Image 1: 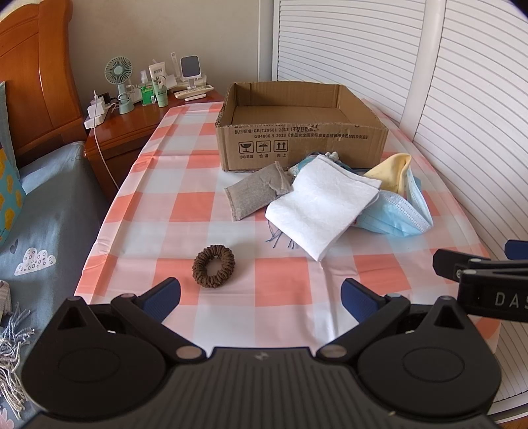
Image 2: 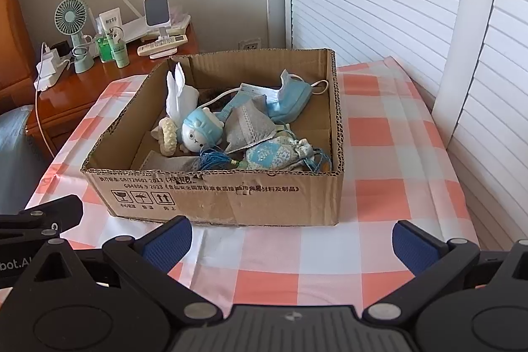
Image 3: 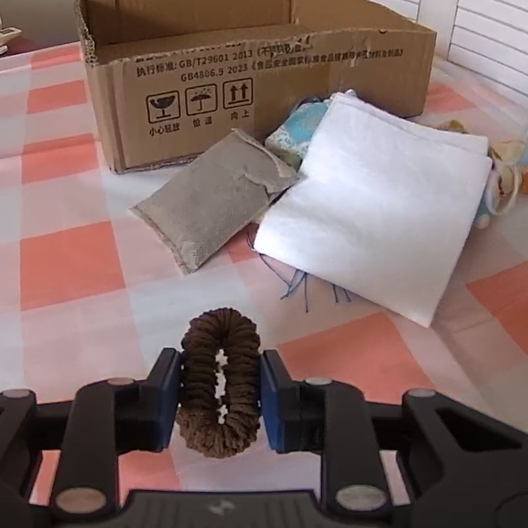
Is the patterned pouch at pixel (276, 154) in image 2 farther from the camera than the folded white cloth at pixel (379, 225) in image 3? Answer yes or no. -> Yes
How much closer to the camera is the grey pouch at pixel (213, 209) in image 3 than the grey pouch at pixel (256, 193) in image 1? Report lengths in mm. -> 56 mm
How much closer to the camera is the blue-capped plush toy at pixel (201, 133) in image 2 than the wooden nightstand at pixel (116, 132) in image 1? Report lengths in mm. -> 286 mm
